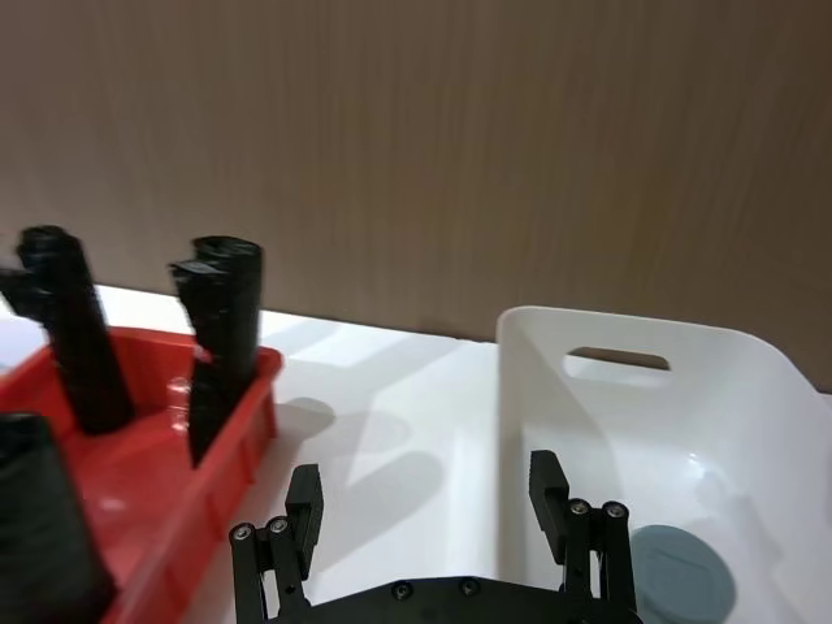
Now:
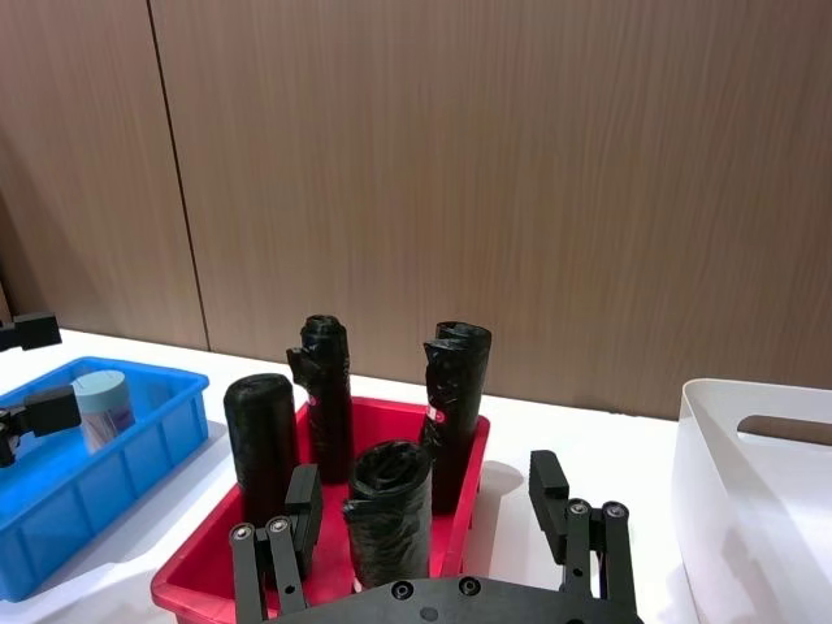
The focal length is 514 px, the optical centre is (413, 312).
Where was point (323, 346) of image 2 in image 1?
[49, 267]
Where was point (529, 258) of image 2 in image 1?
[358, 159]
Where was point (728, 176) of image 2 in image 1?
[580, 61]
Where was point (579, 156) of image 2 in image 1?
[408, 28]
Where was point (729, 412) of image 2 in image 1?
[555, 343]
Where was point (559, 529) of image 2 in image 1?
on the gripper
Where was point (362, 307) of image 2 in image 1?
[172, 217]
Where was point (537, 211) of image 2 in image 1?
[363, 99]
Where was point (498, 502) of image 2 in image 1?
[297, 447]
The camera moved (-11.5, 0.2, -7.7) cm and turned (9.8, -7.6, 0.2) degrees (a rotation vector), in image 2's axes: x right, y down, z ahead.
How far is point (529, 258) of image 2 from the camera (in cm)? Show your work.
In image 1: (358, 159)
Lens distortion: small
Without the rotation = (358, 159) rotated by (-9.8, 7.6, -0.2) degrees = (427, 252)
Shift in x = 427 - 529 = -102 px
Pixels from centre = 427 - 413 = 14 px
Depth = (focal length * move right - pixels from centre * move ahead) / shift = (514 * (-11.5) - 14 * (-7.7)) / (-102) = (-5911 - (-107.8)) / (-102) = -5803.2 / (-102) = 56.9 cm
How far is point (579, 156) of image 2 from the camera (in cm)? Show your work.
In image 1: (408, 28)
Lens distortion: small
Without the rotation = (408, 28) rotated by (-9.8, 7.6, -0.2) degrees = (474, 132)
Shift in x = 474 - 579 = -105 px
Pixels from centre = 474 - 413 = 61 px
Depth = (focal length * move right - pixels from centre * move ahead) / shift = (514 * (-11.5) - 61 * (-7.7)) / (-105) = (-5911 - (-469.7)) / (-105) = -5441.3 / (-105) = 51.8 cm
